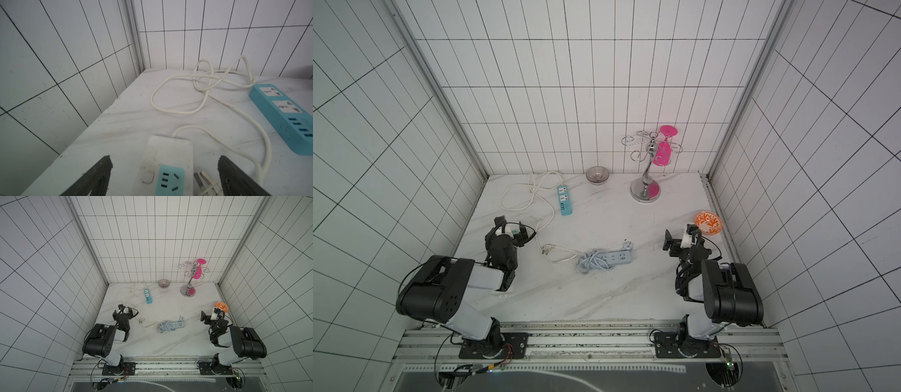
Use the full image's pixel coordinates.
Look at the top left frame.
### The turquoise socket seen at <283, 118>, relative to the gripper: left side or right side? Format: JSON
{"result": "right"}

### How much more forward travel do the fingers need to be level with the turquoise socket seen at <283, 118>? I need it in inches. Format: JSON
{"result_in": 3.8}

